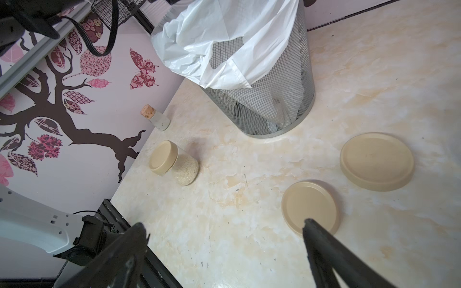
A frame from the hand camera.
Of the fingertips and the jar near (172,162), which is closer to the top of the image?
the jar near (172,162)
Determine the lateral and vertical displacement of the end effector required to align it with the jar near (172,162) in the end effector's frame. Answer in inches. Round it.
5 left; 5 down
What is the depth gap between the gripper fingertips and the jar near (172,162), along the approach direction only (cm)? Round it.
26
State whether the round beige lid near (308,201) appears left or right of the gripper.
right
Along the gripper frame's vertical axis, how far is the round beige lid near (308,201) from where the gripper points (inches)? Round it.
5 down
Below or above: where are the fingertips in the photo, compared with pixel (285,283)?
above
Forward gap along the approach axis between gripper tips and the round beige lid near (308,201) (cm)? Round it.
13
